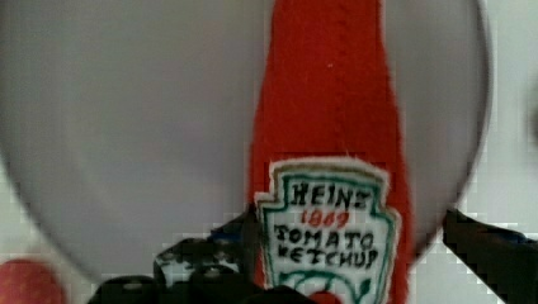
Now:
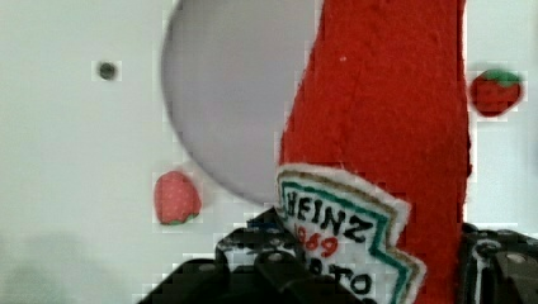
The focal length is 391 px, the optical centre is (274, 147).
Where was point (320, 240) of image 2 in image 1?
moved
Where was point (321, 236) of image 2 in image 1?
moved
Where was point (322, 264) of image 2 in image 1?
moved
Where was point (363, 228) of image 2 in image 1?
moved
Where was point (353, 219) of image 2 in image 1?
moved
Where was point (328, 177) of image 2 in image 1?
moved
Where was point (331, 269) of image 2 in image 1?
moved
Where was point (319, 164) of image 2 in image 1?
moved
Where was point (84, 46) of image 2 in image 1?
out of view
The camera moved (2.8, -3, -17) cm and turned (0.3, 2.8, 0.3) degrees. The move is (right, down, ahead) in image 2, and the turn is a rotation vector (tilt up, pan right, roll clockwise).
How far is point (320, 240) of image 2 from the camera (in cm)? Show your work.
In image 1: it moved, so can't triangulate
Estimated depth ≈ 11.3 cm
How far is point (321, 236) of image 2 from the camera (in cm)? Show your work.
In image 1: it moved, so can't triangulate
Estimated depth ≈ 11.2 cm
